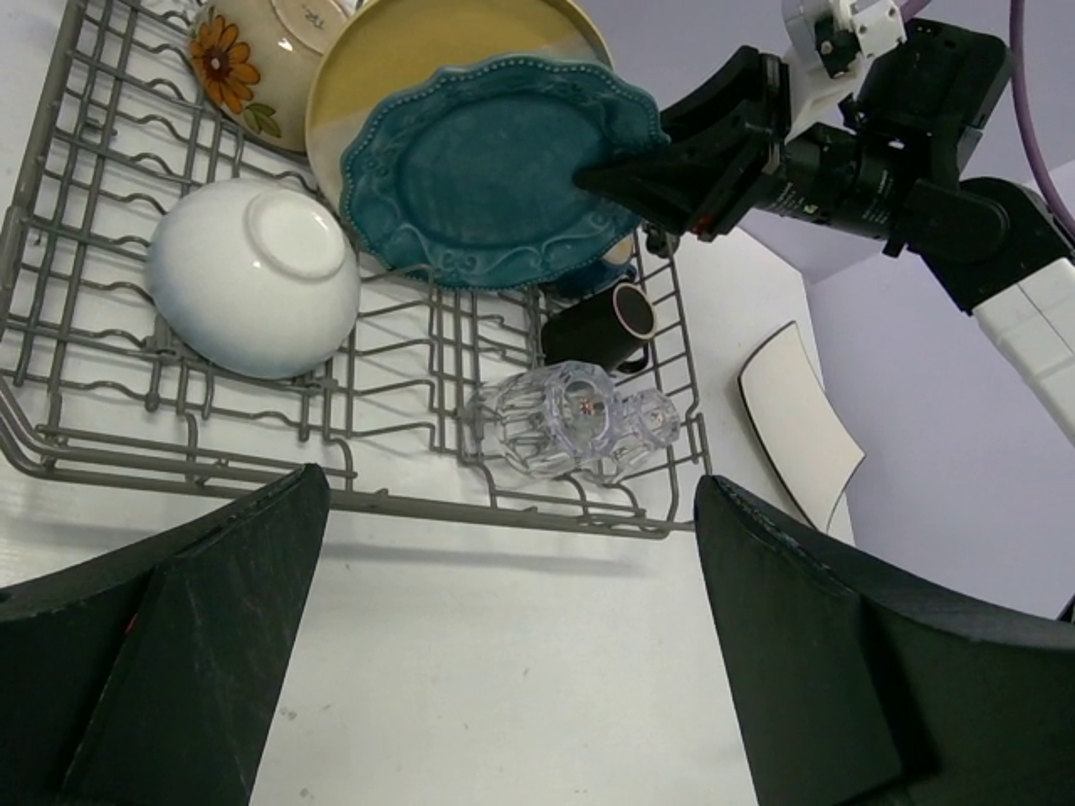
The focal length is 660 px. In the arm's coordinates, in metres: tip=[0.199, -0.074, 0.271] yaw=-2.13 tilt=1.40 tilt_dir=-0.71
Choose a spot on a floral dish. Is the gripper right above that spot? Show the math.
Floral dish: pixel (252, 59)
Where the gripper would land: (179, 613)
Gap right in the picture: about -0.051 m, after correcting for the viewing angle (in raw pixels, the point is right of the landing spot)
Gap up in the picture: about 0.317 m
Picture right, in the arm's axes = (cos(yaw), sin(yaw)) = (cos(-2.13), sin(-2.13)) = (-0.531, -0.848)
Picture up, in the arm's axes = (-sin(yaw), cos(yaw)) = (0.848, -0.531)
Move = gap right * picture right + gap up * picture up = -0.051 * (-0.531, -0.848) + 0.317 * (0.848, -0.531) = (0.296, -0.125) m
New position = tip + move = (0.199, -0.074) + (0.296, -0.125) = (0.495, -0.199) m
Length of the move = sqrt(0.296^2 + (-0.125)^2) = 0.321 m
Lined up (within 0.02 m)? 0.321 >= 0.02, so no
